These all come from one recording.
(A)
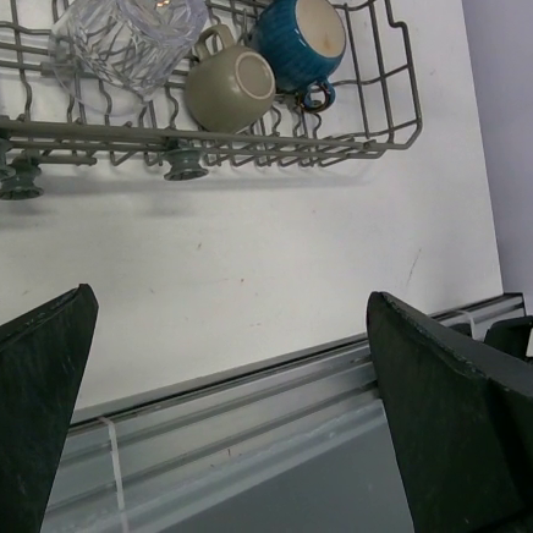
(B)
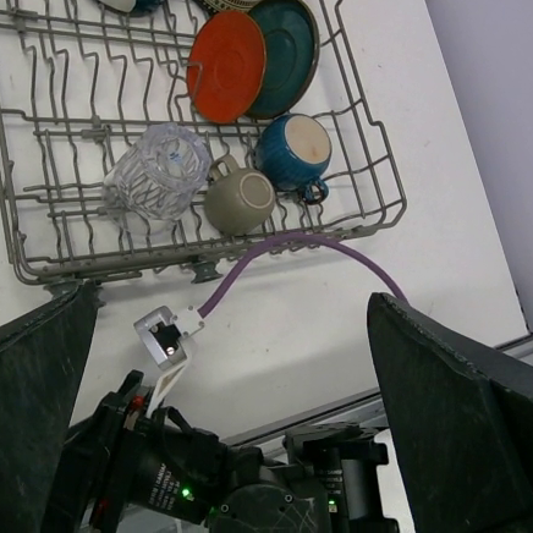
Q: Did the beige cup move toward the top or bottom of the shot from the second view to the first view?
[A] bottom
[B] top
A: [B]
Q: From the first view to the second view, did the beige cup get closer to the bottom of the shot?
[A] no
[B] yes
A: [B]
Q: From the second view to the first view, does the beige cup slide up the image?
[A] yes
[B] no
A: [A]
